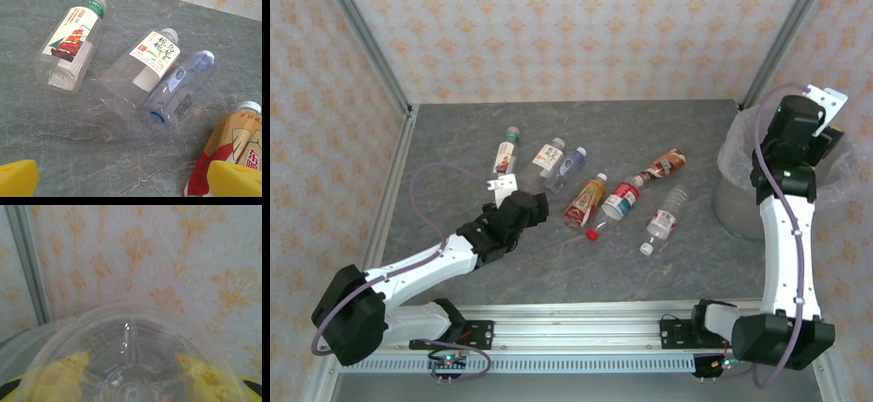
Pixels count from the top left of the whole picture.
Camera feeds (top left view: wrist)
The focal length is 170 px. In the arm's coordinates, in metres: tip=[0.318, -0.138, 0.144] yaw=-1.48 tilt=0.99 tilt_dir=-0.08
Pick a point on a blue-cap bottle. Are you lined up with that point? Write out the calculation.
Blue-cap bottle: pixel (181, 92)
Where the gripper would land if it went straight down: (97, 187)
Gap right in the image ~ 0.105 m
Gap up in the image ~ 0.121 m
Image right, in the arm's axes = (cos(yaw), sin(yaw)) = (cos(-1.48), sin(-1.48)) = (0.091, -0.996)
Image up, in the arm's axes = (-sin(yaw), cos(yaw)) = (0.996, 0.091)
Move = gap right * image right + gap up * image up = 0.105 * (0.091, -0.996) + 0.121 * (0.996, 0.091) = (0.130, -0.094) m
Target = tip + move = (0.318, -0.138) + (0.130, -0.094) = (0.448, -0.232) m
Length of the move = sqrt(0.130**2 + (-0.094)**2) = 0.160 m
Lined up (within 0.02 m)? 0.160 >= 0.02, so no
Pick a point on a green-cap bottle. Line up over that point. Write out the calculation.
Green-cap bottle: pixel (70, 46)
Where the gripper would land if it went straight down: (97, 187)
Gap right in the image ~ -0.051 m
Gap up in the image ~ 0.156 m
Image right, in the arm's axes = (cos(yaw), sin(yaw)) = (cos(-1.48), sin(-1.48)) = (0.091, -0.996)
Image up, in the arm's axes = (-sin(yaw), cos(yaw)) = (0.996, 0.091)
Move = gap right * image right + gap up * image up = -0.051 * (0.091, -0.996) + 0.156 * (0.996, 0.091) = (0.151, 0.065) m
Target = tip + move = (0.318, -0.138) + (0.151, 0.065) = (0.469, -0.073) m
Length of the move = sqrt(0.151**2 + 0.065**2) = 0.164 m
Lined up before the move (within 0.02 m)? 0.164 >= 0.02, so no
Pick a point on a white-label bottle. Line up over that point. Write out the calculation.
White-label bottle: pixel (145, 65)
Where the gripper would land if it went straight down: (97, 187)
Gap right in the image ~ 0.053 m
Gap up in the image ~ 0.157 m
Image right, in the arm's axes = (cos(yaw), sin(yaw)) = (cos(-1.48), sin(-1.48)) = (0.091, -0.996)
Image up, in the arm's axes = (-sin(yaw), cos(yaw)) = (0.996, 0.091)
Move = gap right * image right + gap up * image up = 0.053 * (0.091, -0.996) + 0.157 * (0.996, 0.091) = (0.161, -0.039) m
Target = tip + move = (0.318, -0.138) + (0.161, -0.039) = (0.479, -0.177) m
Length of the move = sqrt(0.161**2 + (-0.039)**2) = 0.166 m
Lined up before the move (within 0.02 m)? 0.166 >= 0.02, so no
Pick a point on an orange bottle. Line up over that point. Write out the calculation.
Orange bottle: pixel (227, 139)
Where the gripper would land if it went straight down: (97, 187)
Gap right in the image ~ 0.153 m
Gap up in the image ~ 0.052 m
Image right, in the arm's axes = (cos(yaw), sin(yaw)) = (cos(-1.48), sin(-1.48)) = (0.091, -0.996)
Image up, in the arm's axes = (-sin(yaw), cos(yaw)) = (0.996, 0.091)
Move = gap right * image right + gap up * image up = 0.153 * (0.091, -0.996) + 0.052 * (0.996, 0.091) = (0.066, -0.148) m
Target = tip + move = (0.318, -0.138) + (0.066, -0.148) = (0.384, -0.286) m
Length of the move = sqrt(0.066**2 + (-0.148)**2) = 0.162 m
Lined up before the move (within 0.02 m)? 0.162 >= 0.02, so no
